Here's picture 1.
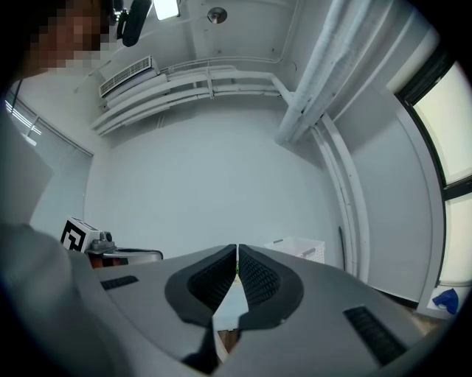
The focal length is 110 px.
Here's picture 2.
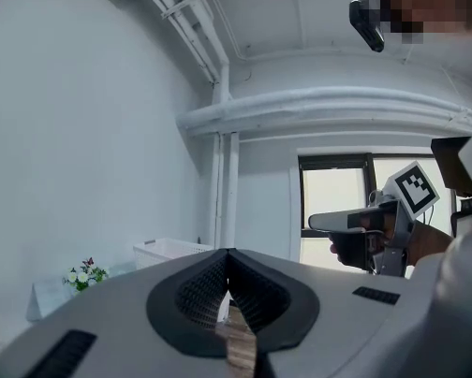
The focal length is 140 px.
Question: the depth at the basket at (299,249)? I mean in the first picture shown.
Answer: 0.71 m

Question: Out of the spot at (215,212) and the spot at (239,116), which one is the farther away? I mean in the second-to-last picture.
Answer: The spot at (239,116)

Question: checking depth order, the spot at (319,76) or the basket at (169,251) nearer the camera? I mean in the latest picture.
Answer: The basket at (169,251)

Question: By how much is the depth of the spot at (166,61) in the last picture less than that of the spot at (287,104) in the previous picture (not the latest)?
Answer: 0.52 m

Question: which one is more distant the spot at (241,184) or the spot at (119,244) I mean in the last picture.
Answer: The spot at (241,184)

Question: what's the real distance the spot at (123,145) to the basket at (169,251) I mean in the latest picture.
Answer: 0.80 m

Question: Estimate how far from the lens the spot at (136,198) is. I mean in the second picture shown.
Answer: 0.92 m

